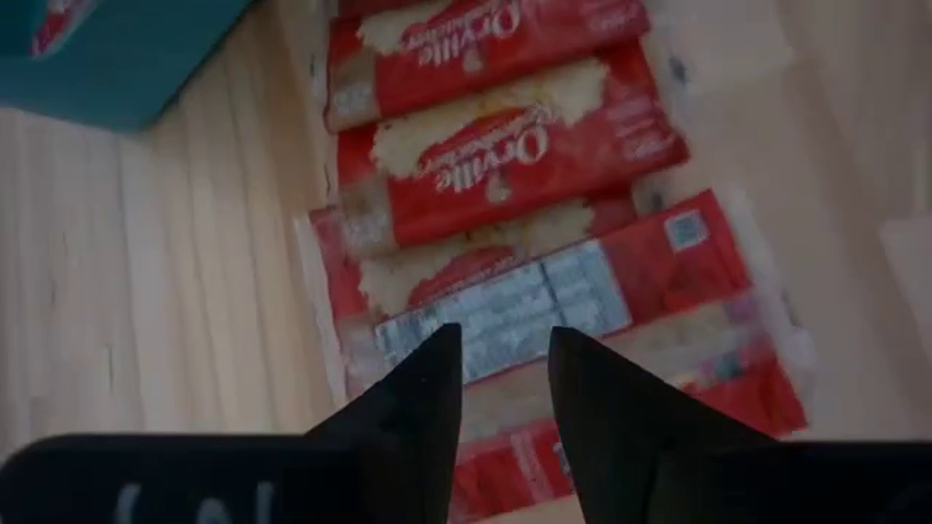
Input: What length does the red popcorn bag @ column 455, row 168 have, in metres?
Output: 0.149
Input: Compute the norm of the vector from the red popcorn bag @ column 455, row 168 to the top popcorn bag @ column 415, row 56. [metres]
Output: 0.063
